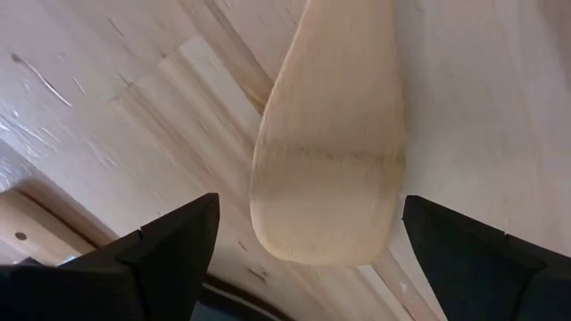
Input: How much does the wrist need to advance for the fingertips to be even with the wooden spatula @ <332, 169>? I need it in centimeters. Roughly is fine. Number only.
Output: 1
